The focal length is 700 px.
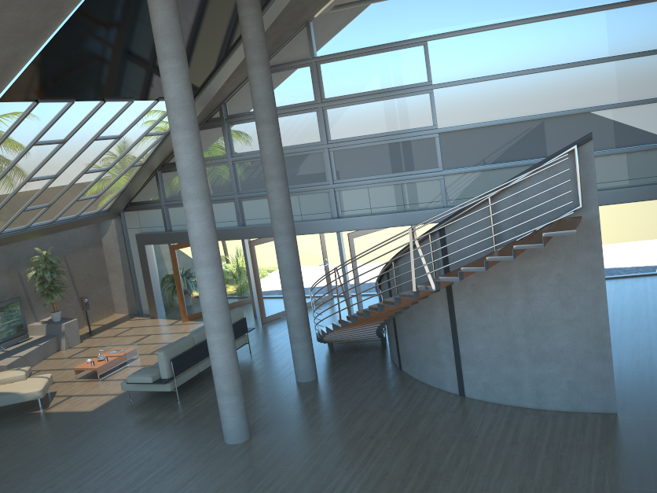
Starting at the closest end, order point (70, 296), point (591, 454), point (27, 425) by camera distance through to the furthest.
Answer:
1. point (591, 454)
2. point (27, 425)
3. point (70, 296)

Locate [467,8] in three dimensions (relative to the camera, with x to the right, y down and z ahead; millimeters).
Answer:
(2771, -4729, 13711)

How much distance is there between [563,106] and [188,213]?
8.05 meters

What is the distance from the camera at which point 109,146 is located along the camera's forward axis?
566 inches

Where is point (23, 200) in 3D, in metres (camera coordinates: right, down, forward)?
(-6.16, -0.94, 14.26)

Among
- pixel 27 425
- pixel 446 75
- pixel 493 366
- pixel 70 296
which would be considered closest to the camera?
pixel 493 366

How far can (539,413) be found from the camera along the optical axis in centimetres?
934

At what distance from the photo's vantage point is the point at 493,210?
30.3 ft

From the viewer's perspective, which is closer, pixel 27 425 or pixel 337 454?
pixel 337 454

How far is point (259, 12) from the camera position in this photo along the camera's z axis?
1109 cm

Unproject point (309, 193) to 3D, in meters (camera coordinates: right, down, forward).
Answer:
(-0.43, -1.20, 15.64)

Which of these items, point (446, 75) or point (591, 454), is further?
point (446, 75)

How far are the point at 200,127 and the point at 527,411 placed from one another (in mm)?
10532

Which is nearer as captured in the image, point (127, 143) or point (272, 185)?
point (272, 185)

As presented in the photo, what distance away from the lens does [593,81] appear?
1335cm

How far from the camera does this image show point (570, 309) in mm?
8951

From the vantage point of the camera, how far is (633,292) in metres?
14.3

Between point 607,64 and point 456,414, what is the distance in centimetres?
771

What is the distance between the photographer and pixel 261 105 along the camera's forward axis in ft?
36.8

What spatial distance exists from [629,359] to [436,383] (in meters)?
3.02

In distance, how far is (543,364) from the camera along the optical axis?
30.4ft

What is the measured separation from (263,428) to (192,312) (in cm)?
797

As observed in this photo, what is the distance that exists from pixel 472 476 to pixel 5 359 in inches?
439
